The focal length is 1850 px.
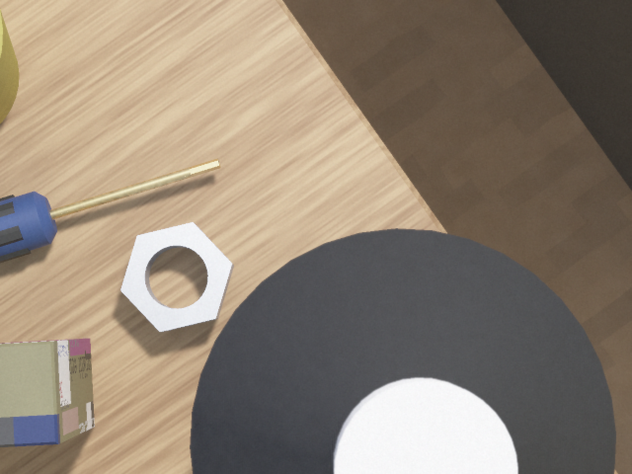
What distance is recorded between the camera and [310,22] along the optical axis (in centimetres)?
138.4

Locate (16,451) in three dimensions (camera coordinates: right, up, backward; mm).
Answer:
(-99, -71, -614)

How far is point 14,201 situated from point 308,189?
0.318 feet

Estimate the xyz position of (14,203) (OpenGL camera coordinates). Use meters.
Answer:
(-0.098, 0.011, -0.601)

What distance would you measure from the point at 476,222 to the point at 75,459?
2.605ft

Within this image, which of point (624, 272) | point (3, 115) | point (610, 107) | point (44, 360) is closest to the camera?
point (44, 360)

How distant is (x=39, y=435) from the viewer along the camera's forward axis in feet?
1.72

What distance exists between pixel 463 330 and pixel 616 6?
2.486 ft

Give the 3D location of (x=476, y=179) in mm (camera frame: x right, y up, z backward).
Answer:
(119, 43, -1379)

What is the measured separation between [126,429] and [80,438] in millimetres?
16

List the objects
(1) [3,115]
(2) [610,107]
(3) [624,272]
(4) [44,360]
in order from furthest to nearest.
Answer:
(3) [624,272] → (2) [610,107] → (1) [3,115] → (4) [44,360]

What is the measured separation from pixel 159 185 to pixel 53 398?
104 millimetres

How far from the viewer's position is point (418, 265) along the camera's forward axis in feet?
1.21

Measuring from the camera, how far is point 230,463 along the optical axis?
365mm

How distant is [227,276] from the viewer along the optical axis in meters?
0.60

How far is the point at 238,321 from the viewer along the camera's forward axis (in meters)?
0.38

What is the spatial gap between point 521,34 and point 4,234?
0.83 m

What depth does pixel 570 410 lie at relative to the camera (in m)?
0.36

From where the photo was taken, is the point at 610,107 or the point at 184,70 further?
the point at 610,107

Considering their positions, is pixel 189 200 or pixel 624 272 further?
pixel 624 272

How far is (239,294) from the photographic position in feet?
2.02

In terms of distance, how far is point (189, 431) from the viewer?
0.61 metres

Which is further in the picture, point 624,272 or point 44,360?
point 624,272
